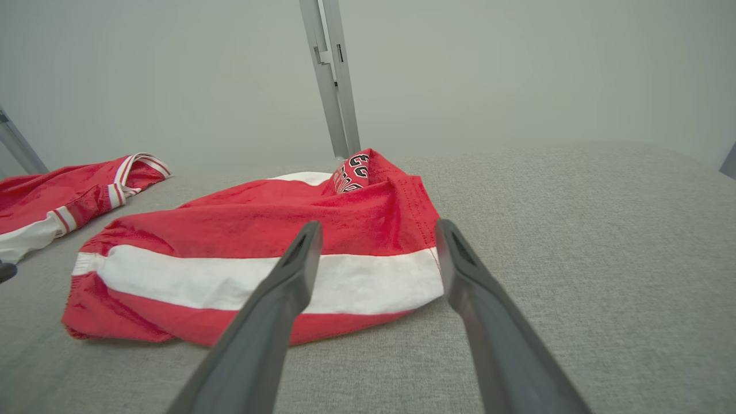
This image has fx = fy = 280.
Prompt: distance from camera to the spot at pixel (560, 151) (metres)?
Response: Roughly 0.381m from the viewpoint.

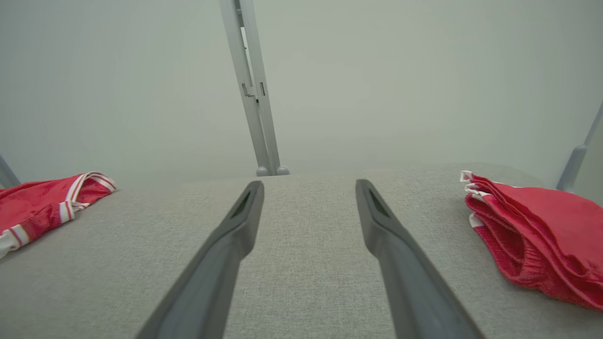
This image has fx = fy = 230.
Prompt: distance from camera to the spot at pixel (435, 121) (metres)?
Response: Roughly 0.656m from the viewpoint.

